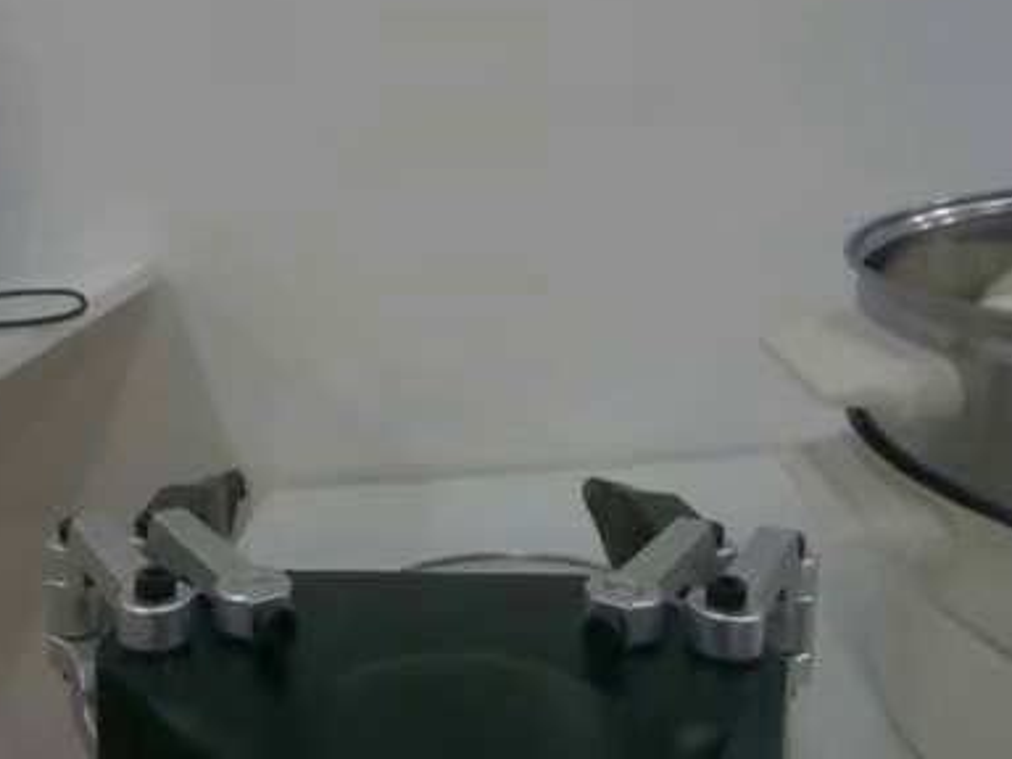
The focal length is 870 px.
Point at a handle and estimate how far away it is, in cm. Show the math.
Location: (857, 367)
Edge pixels: (783, 329), (955, 415)
Apparent span = √((955 − 783)² + (415 − 329)²) = 192 px
Real span ≈ 7.7 cm
Distance from the camera = focal length × real span ÷ apparent span = 870 × 7.7 ÷ 192 = 34.9 cm
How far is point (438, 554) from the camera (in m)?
0.602
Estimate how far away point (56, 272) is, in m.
0.736
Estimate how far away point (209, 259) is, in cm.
72.0
